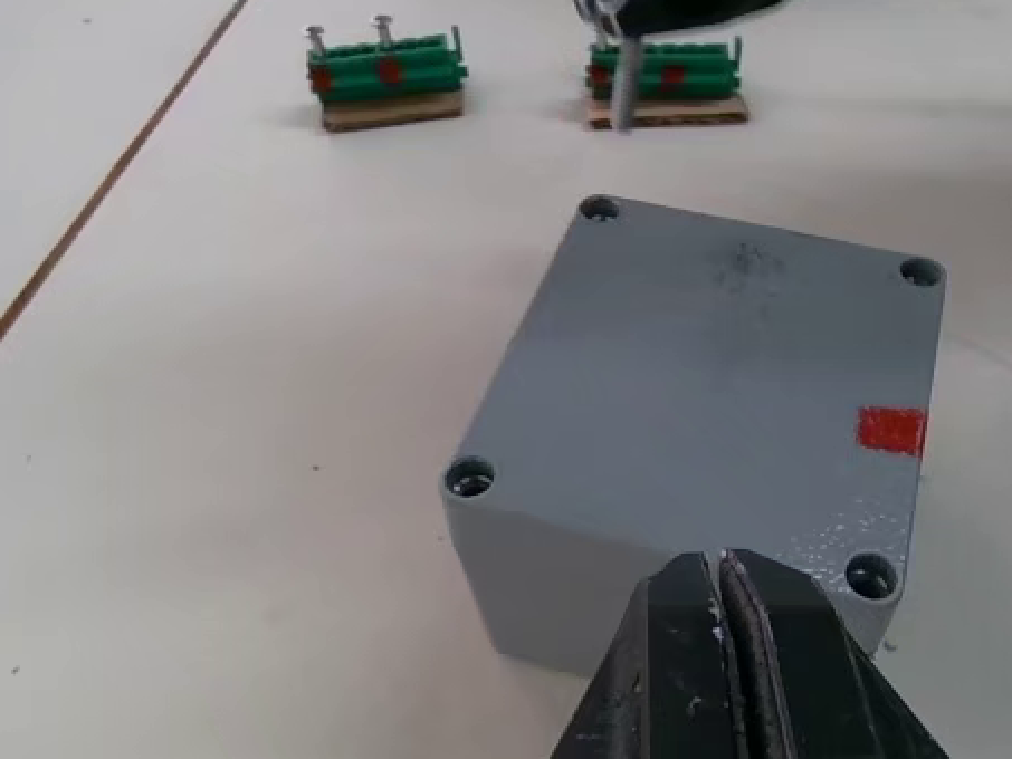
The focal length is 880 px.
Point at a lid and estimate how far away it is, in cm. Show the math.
Pixel: (720, 378)
Edges: (509, 347), (920, 433)
Span in the image = √((920 - 509)² + (433 - 347)²) = 420 px
Physical span ≈ 6.9 cm
Depth = focal length × physical span / span in the image = 880 × 6.9 / 420 = 14.5 cm
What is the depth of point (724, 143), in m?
0.272
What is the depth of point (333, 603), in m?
0.183
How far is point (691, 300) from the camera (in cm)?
15.5
